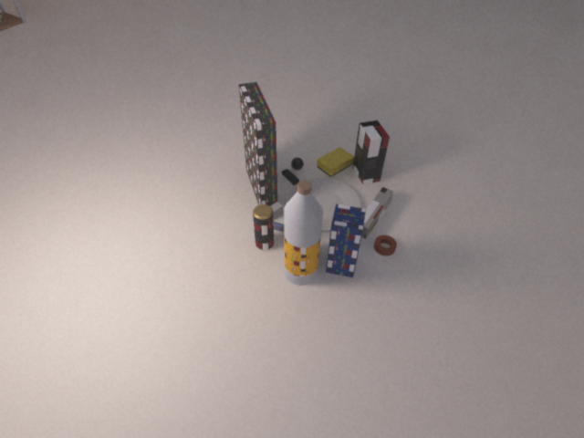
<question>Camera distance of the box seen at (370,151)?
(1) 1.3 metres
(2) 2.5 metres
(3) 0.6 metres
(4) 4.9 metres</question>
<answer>1</answer>
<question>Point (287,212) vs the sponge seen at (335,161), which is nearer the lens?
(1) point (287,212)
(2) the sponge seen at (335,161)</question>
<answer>1</answer>
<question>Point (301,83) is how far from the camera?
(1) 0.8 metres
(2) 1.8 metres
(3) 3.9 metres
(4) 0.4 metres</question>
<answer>2</answer>
